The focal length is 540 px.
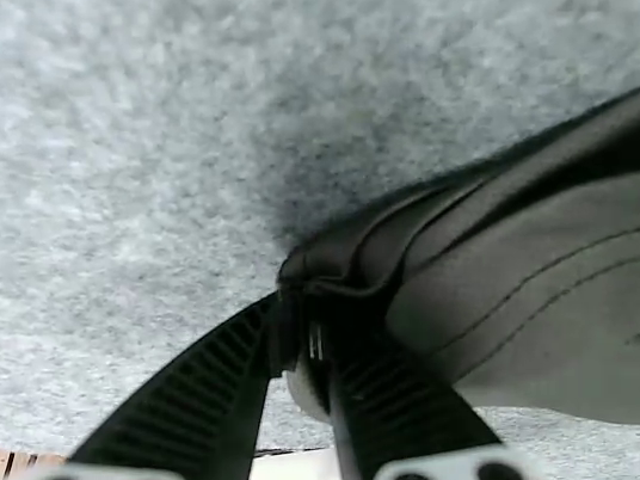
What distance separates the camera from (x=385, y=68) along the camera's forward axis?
83 millimetres

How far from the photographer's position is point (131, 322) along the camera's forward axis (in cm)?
14.5

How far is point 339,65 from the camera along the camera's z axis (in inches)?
3.23

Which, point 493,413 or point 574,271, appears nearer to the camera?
point 574,271

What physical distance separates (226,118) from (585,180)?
6.5cm

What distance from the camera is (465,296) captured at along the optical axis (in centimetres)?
11.8

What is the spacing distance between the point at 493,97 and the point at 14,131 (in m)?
0.079

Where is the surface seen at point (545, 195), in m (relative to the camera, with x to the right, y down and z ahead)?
(0.042, -0.008, 0.102)

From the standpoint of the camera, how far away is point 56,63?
0.079 metres

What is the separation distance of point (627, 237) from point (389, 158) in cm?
5.3

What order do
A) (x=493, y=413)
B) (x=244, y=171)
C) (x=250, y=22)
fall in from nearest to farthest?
(x=250, y=22) < (x=244, y=171) < (x=493, y=413)

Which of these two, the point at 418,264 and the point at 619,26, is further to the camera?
the point at 418,264

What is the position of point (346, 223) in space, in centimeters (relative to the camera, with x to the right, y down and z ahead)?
(0.6, -0.3, 11.2)

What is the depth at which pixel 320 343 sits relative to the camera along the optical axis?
0.370 ft

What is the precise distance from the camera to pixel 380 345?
0.351ft

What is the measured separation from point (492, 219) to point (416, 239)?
1.5cm

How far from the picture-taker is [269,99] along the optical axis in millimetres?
87

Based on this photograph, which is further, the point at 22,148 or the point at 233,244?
the point at 233,244

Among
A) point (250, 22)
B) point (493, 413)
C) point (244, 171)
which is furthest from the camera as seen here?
point (493, 413)

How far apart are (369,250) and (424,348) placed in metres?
0.029

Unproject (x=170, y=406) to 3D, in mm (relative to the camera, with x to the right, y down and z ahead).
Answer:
(-25, 28, 92)

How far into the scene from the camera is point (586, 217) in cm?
10.6

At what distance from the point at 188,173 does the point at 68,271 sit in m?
0.045
